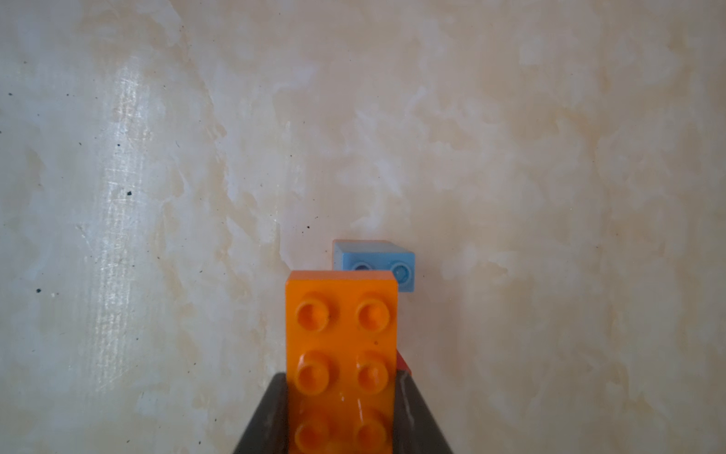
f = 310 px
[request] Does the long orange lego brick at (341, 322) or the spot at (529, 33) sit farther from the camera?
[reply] The spot at (529, 33)
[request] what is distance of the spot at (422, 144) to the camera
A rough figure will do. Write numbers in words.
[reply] Nineteen centimetres
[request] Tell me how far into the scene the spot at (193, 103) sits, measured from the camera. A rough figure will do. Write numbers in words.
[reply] Sixteen centimetres
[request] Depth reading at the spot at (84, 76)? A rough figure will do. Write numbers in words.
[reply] Fifteen centimetres
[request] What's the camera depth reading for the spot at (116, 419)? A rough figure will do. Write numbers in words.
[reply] Sixteen centimetres
